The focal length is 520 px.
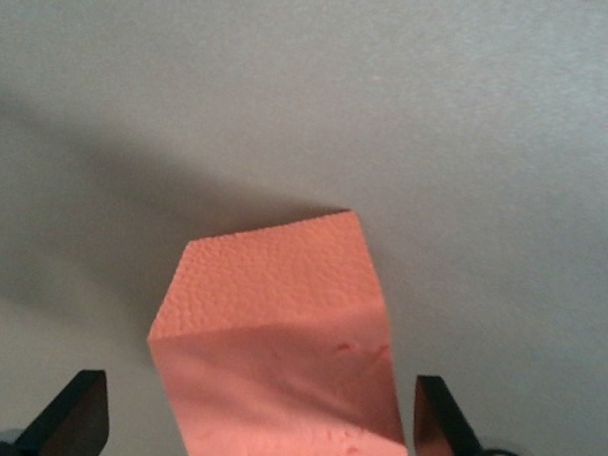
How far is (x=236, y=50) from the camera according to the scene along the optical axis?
154mm

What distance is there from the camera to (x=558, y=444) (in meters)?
0.21

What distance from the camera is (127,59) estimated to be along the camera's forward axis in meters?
0.15

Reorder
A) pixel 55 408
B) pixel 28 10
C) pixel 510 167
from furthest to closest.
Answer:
pixel 510 167
pixel 28 10
pixel 55 408

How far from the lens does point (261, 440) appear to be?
0.446ft

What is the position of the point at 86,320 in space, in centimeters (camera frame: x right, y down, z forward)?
(-7.9, 3.4, 18.9)

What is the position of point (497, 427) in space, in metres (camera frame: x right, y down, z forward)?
(0.076, 0.079, 0.210)

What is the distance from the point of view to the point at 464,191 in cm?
17.2

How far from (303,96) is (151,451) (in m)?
0.15

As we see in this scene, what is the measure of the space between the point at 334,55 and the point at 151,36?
2.17 inches

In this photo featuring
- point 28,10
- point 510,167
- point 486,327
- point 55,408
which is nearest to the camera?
point 55,408

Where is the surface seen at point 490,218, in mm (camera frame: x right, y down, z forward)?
(63, -3, 176)

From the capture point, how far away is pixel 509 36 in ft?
0.51

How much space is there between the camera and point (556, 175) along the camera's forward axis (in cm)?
17.1

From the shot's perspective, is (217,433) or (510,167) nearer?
(217,433)

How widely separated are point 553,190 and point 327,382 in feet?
0.33

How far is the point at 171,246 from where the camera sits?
178mm

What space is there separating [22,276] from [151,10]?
0.337ft

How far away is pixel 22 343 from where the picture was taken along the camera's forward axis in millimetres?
192

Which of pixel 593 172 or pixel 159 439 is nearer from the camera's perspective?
pixel 593 172

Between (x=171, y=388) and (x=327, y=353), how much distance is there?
0.131 ft

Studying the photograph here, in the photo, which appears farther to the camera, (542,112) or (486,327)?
(486,327)

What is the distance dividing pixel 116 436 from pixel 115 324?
5.2 centimetres
